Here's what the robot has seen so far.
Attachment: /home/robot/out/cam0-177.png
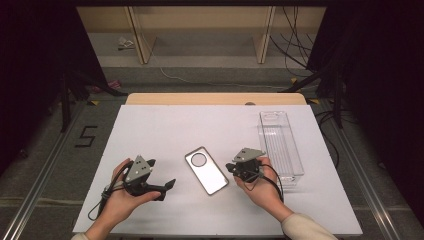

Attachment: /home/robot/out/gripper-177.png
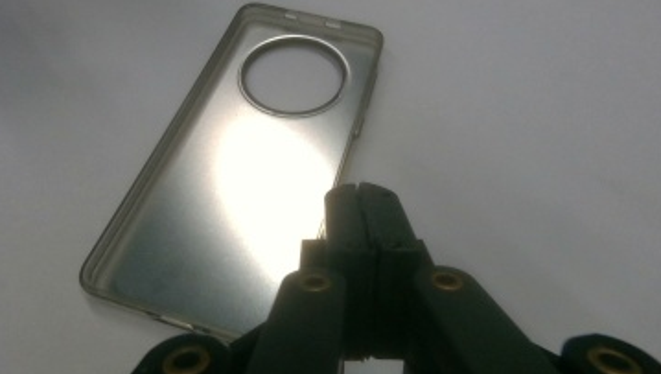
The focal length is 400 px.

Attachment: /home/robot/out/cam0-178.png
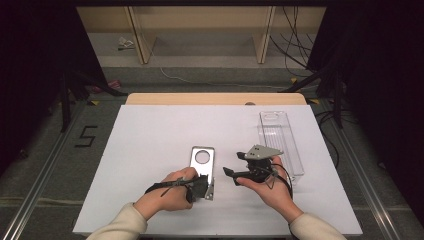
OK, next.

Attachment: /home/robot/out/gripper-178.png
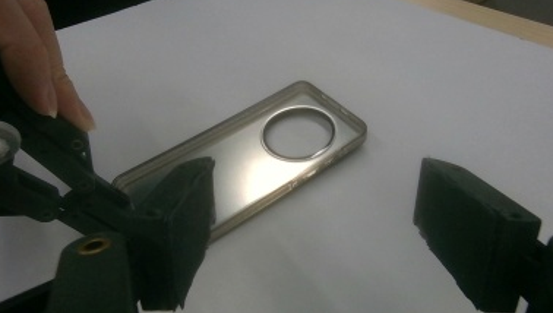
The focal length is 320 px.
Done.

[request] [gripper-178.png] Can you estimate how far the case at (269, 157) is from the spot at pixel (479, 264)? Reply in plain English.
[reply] Around 16.8 centimeters, point to point.
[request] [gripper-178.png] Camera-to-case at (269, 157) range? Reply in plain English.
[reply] Looks like 22.9 centimeters.
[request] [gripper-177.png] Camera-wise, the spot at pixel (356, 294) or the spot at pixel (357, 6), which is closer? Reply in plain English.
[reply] Going with the spot at pixel (356, 294).
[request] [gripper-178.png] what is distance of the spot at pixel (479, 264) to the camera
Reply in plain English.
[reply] Depth: 7.0 centimeters.
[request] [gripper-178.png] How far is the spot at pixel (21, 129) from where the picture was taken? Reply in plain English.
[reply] That's 14.0 centimeters.
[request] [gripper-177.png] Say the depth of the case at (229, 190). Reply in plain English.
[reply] Roughly 16.8 centimeters.
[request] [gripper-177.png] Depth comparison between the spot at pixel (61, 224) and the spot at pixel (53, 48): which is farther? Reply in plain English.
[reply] That's the spot at pixel (53, 48).
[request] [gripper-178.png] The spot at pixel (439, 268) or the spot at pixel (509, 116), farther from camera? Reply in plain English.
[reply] The spot at pixel (509, 116) is the more distant one.
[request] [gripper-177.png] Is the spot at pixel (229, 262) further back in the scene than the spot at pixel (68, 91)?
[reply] No.
